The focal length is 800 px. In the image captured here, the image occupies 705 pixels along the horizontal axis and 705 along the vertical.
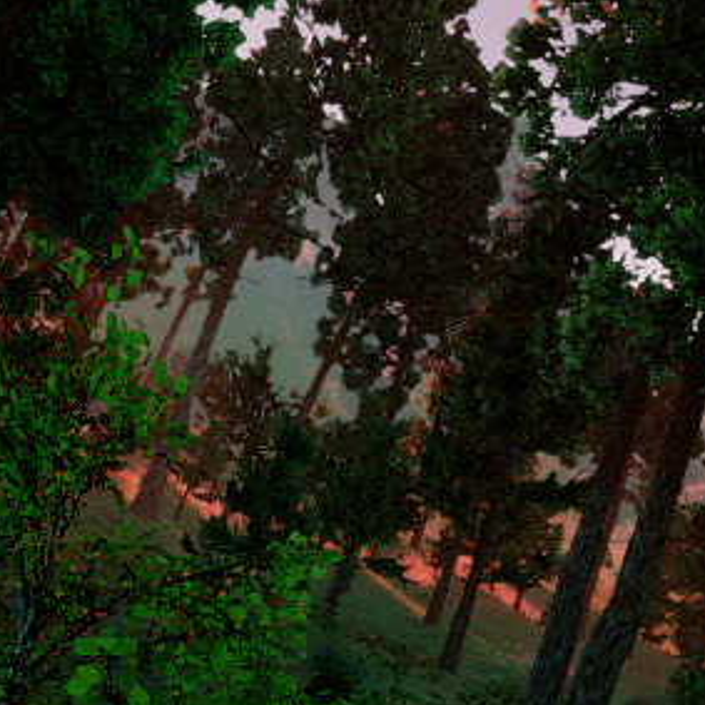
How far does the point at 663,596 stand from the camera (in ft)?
163

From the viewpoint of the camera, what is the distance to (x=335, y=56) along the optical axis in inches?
1678

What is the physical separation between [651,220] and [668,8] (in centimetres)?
459

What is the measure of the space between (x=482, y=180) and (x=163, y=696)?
153ft

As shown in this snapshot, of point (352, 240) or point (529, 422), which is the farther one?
point (352, 240)

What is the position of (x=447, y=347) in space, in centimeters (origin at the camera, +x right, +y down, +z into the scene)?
(525, -55, 4936)

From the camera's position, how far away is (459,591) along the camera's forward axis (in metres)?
58.8

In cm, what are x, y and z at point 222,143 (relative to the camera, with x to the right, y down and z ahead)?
(-1054, -1685, 6150)

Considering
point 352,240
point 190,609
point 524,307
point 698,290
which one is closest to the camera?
point 190,609

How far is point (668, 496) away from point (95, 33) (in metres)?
15.2

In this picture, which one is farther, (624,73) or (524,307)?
(524,307)

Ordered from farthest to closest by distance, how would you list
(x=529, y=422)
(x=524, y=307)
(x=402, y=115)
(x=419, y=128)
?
1. (x=419, y=128)
2. (x=402, y=115)
3. (x=524, y=307)
4. (x=529, y=422)

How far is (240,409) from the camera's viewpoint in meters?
57.6

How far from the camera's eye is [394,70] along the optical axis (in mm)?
44569

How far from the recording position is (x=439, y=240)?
4331cm

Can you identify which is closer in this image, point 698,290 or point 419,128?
point 698,290

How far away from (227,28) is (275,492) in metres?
18.2

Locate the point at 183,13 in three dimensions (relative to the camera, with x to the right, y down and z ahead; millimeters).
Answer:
(-3657, -7289, 16190)

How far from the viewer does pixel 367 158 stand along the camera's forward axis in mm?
39712

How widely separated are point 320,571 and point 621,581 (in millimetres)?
14001

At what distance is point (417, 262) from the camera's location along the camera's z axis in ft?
140

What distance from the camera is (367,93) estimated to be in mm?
40685

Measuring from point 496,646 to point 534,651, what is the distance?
357 centimetres
